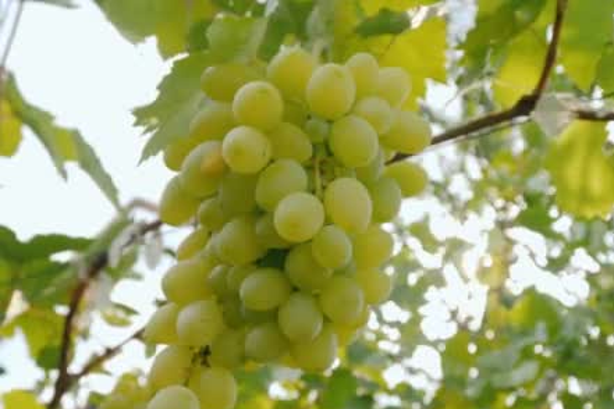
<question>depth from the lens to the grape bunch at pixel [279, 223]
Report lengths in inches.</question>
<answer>17.0 in or so.</answer>
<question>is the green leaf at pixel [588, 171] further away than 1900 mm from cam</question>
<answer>no</answer>
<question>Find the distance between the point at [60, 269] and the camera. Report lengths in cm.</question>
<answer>89.4 cm or so.</answer>
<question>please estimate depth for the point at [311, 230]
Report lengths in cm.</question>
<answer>It's about 43.1 cm away.</answer>
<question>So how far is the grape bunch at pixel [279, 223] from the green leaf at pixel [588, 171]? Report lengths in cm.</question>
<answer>41.9 cm</answer>
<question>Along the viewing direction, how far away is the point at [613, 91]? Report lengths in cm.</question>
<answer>Close to 70.3 cm.</answer>
